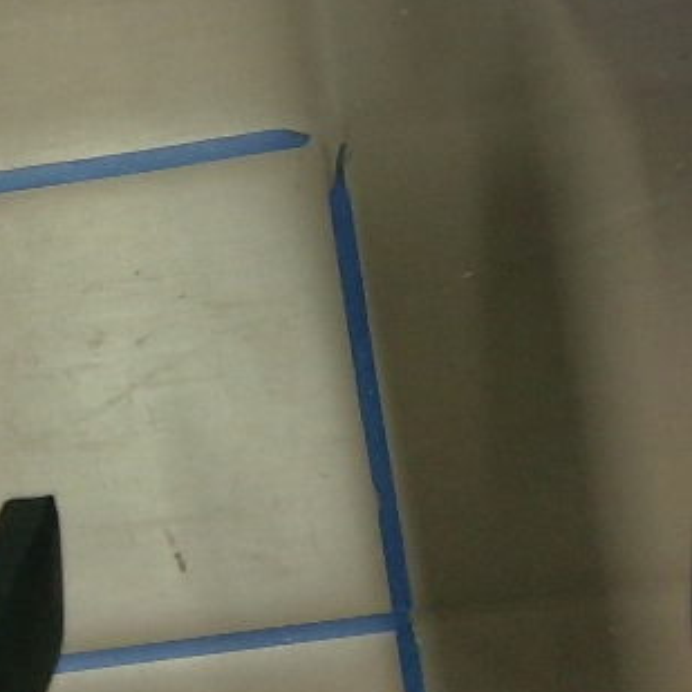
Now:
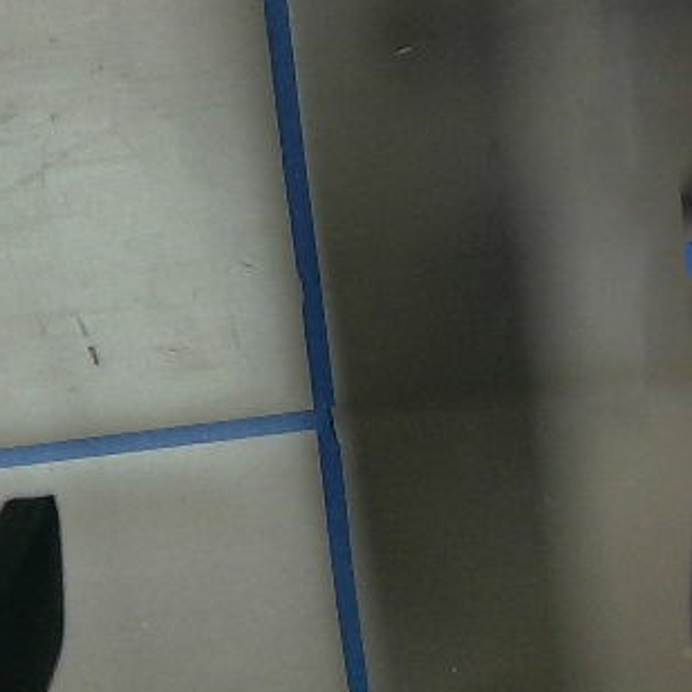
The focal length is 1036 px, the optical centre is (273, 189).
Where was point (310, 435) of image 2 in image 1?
[389, 637]
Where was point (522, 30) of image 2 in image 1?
[579, 253]
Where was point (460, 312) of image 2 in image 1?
[528, 517]
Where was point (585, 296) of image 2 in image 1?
[650, 500]
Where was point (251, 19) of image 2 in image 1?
[322, 249]
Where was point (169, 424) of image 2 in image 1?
[250, 626]
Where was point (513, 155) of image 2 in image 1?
[575, 369]
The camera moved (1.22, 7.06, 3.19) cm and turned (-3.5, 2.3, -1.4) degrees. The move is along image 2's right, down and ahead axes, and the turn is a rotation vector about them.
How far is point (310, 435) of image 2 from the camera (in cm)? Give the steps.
In image 1: (389, 637)
Lens distortion: small
Corrected for the turn = (389, 637) rotated by (3.5, -2.3, 1.4) degrees = (335, 564)
Disparity in y = 564 - 435 = 129 px
Pixels from centre = 564 - 189 = 375 px
Depth = (focal length * move down - pixels from centre * move ahead) / disparity = (1036 * 7.06 - 375 * 3.19) / 129 = (7314.16 - 1196.25) / 129 = 6117.91 / 129 = 47.4 cm
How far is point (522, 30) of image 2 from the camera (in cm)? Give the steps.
In image 1: (579, 253)
Lens distortion: small
Corrected for the turn = (579, 253) rotated by (3.5, -2.3, 1.4) degrees = (533, 196)
Disparity in y = 196 - 30 = 166 px
Pixels from centre = 196 - 189 = 7 px
Depth = (focal length * move down - pixels from centre * move ahead) / disparity = (1036 * 7.06 - 7 * 3.19) / 166 = (7314.16 - 22.33) / 166 = 7291.83 / 166 = 43.9 cm
